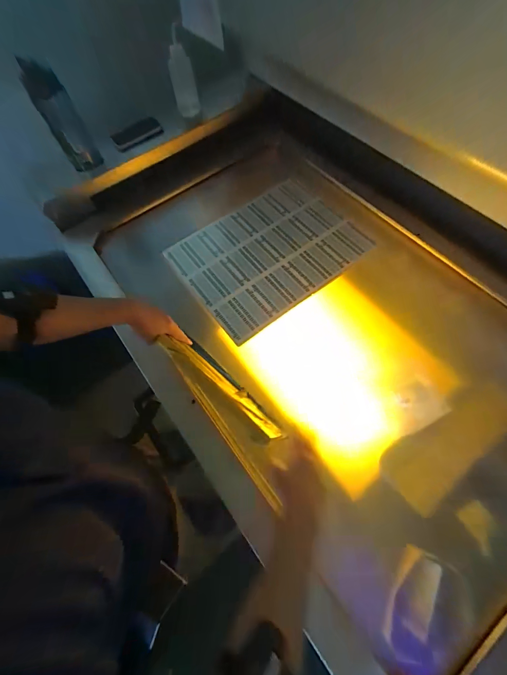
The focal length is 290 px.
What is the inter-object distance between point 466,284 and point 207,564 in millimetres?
946

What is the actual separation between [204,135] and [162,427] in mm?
982

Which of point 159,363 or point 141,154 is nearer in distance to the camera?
point 159,363

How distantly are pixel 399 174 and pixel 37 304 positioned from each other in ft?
3.094

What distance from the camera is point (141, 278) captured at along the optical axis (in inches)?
39.78

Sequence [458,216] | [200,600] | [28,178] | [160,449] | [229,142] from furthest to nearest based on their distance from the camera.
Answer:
1. [229,142]
2. [28,178]
3. [458,216]
4. [160,449]
5. [200,600]

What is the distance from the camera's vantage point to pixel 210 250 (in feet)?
2.954

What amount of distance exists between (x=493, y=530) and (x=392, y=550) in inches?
10.20

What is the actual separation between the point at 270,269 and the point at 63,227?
0.690 m

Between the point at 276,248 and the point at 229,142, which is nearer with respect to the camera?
the point at 276,248

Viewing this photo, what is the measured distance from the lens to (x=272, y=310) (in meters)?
0.796

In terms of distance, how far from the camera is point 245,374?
3.117 ft

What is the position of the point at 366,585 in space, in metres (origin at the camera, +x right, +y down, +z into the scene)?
(0.253, 0.557, 0.661)

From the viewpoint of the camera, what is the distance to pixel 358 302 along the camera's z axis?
0.925m

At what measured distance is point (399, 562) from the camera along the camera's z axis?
2.164ft

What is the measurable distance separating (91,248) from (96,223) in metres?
0.083

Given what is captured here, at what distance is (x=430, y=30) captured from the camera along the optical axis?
609mm

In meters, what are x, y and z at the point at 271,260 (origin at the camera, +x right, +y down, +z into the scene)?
(0.052, -0.227, 0.865)

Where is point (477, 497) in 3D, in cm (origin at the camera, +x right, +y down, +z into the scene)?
(58.1, 41.3, 76.3)

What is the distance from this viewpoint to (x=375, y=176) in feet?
2.940

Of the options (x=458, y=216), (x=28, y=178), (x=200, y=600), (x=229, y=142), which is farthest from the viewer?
(x=229, y=142)

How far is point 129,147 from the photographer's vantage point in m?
0.939
